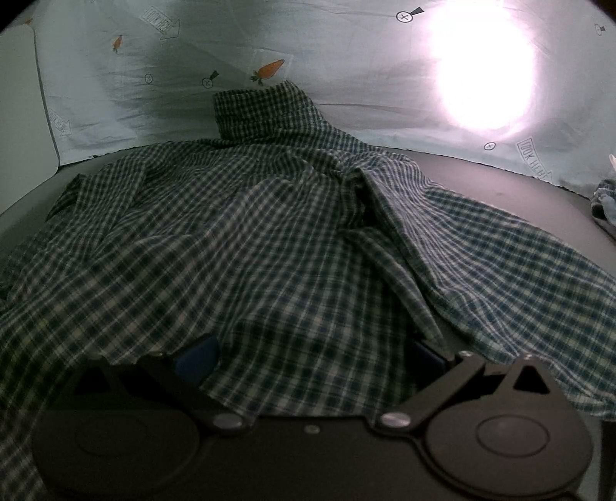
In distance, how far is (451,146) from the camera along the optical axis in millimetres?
477

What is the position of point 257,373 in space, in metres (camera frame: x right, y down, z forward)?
(-0.029, 0.053, 0.135)

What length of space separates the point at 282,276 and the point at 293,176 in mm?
171

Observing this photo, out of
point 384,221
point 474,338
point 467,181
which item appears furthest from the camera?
point 467,181

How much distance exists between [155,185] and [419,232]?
1.074 ft

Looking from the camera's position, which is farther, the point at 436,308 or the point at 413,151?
the point at 413,151

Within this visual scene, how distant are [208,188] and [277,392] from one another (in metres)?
0.25

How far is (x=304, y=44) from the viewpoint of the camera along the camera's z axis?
0.39m

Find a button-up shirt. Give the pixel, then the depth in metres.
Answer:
(270, 239), 0.220 metres

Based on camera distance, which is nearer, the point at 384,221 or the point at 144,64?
the point at 384,221

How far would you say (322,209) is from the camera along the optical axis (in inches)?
9.89

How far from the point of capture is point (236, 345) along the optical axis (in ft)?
0.47

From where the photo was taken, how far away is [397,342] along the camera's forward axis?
0.484 ft

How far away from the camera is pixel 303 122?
1.350 feet

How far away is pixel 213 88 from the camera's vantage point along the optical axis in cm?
46.9

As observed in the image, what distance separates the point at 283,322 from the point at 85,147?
35.15 inches

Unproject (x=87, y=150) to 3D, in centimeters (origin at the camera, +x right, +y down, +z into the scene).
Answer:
(-67.8, -35.2, 59.9)

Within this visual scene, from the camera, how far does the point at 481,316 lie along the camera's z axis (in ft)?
0.51

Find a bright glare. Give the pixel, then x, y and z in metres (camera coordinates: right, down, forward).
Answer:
(485,73), at (0.307, -0.349, 0.356)
